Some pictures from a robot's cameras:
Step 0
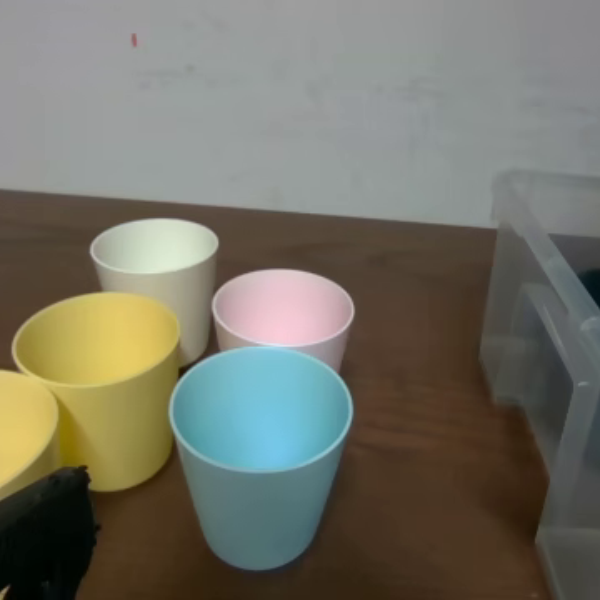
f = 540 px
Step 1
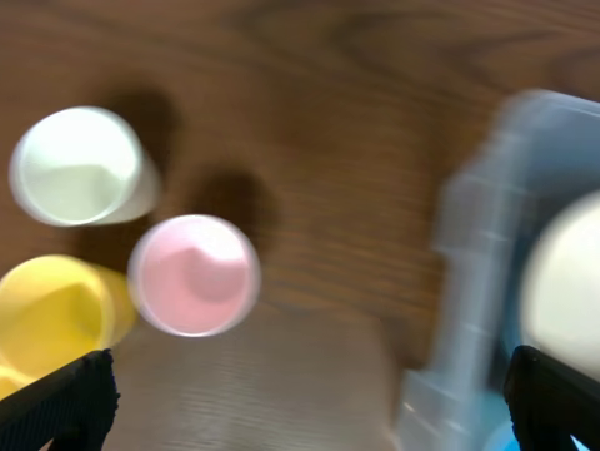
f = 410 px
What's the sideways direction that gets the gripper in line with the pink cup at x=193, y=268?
left
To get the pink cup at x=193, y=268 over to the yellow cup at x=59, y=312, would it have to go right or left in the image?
left
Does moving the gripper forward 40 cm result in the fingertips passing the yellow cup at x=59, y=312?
yes
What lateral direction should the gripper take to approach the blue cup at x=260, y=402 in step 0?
left
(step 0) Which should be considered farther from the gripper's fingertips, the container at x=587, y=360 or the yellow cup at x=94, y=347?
yellow cup
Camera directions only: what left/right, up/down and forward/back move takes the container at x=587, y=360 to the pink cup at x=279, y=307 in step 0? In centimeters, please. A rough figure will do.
left 15, up 2, forward 14
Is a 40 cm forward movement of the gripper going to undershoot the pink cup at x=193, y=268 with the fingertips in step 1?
no
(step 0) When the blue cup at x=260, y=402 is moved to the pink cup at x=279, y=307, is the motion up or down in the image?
up
